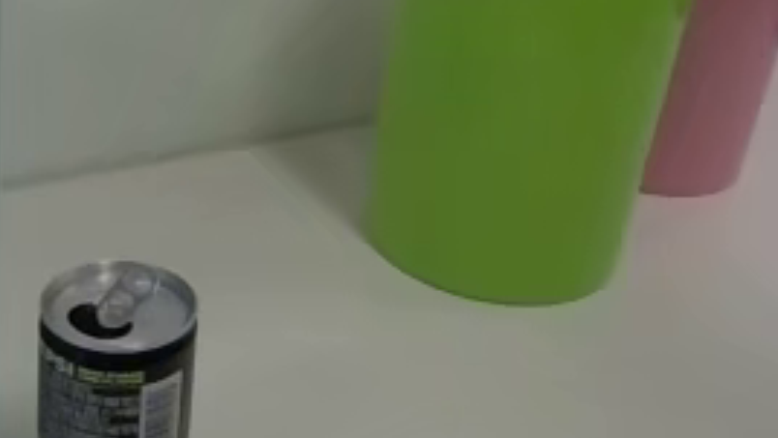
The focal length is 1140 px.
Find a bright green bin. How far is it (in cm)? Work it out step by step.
Location: (535, 30)
Endpoints: (390, 51), (663, 86)
Size in the image = √((663 − 390)² + (86 − 51)²) = 275 px
Real size ≈ 14.2 cm
Distance from the camera = focal length × real size / size in the image = 1140 × 14.2 / 275 = 58.9 cm
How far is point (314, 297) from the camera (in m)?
0.593
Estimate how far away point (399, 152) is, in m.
0.614
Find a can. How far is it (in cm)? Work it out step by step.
Location: (114, 361)
Endpoints: (39, 416), (187, 423)
Size in the image = √((187 − 39)² + (423 − 416)²) = 148 px
Real size ≈ 4.9 cm
Distance from the camera = focal length × real size / size in the image = 1140 × 4.9 / 148 = 37.7 cm
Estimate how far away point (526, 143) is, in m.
0.571
